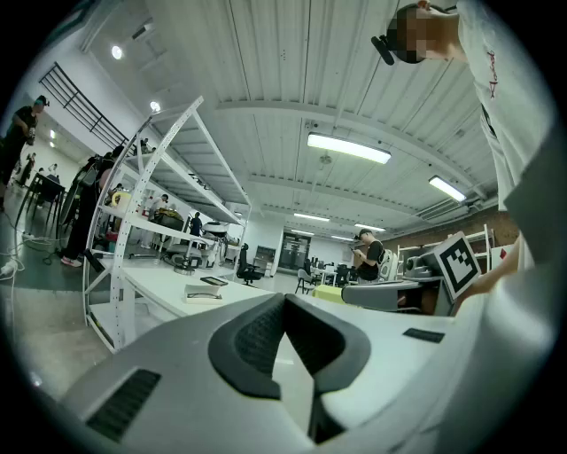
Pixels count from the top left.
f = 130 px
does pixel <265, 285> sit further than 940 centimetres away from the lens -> No.
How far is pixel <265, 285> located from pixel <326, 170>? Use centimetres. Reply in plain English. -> Taking depth into account, pixel <265, 285> and pixel <326, 170> are 348.9 centimetres apart.
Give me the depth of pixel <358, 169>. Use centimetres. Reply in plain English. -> The distance between the lens and pixel <358, 169> is 235.7 centimetres.
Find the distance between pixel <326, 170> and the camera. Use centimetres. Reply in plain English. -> The estimated depth of pixel <326, 170> from the camera is 262.6 centimetres.
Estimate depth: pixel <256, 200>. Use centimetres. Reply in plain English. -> Measured from the camera, pixel <256, 200> is 458.0 centimetres away.
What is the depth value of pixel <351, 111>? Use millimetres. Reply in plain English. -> The z-distance from the camera to pixel <351, 111> is 1290 millimetres.
